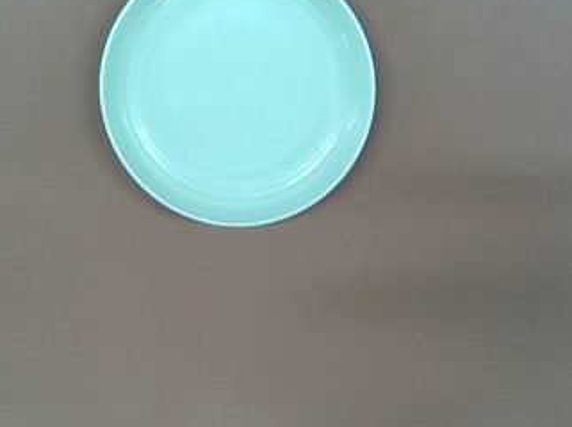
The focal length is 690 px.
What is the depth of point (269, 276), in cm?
56.9
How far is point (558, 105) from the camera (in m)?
0.533
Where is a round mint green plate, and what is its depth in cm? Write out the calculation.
Location: (239, 77)
Endpoints: (100, 87), (375, 87)
Size in the image = 375 - 100 = 275 px
Real size ≈ 19.8 cm
Distance = focal length · real size / size in the image = 690 · 19.8 / 275 = 49.7 cm
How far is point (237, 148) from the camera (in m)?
0.530
